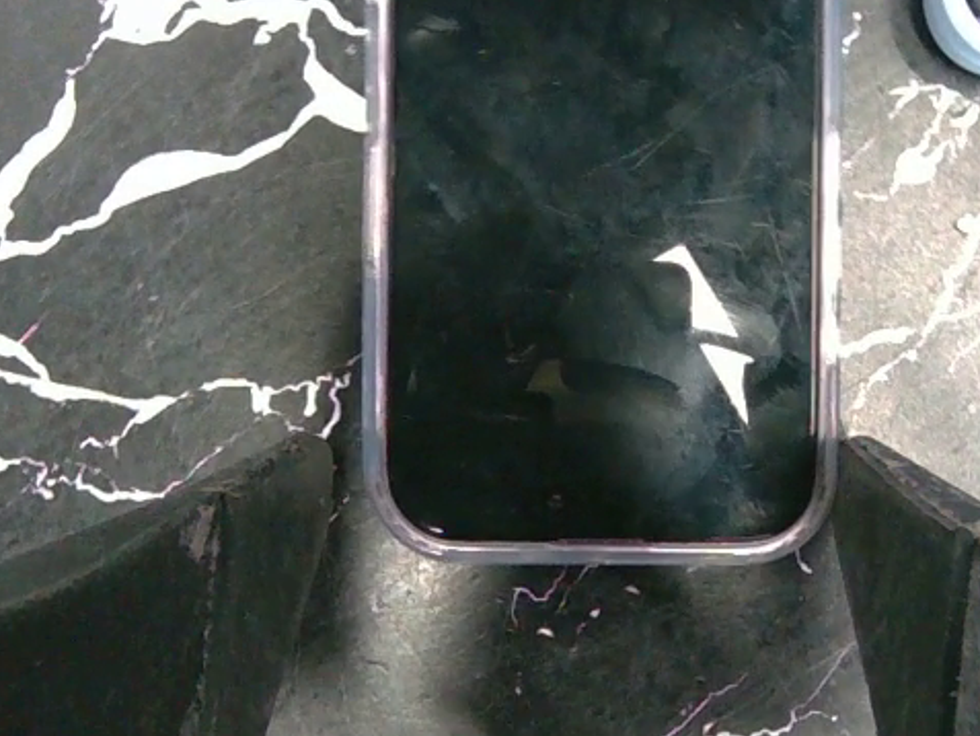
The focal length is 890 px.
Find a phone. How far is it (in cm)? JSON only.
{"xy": [598, 358], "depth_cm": 15.1}
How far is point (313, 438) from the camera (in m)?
0.15
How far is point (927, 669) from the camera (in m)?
0.11
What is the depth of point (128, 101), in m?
0.15
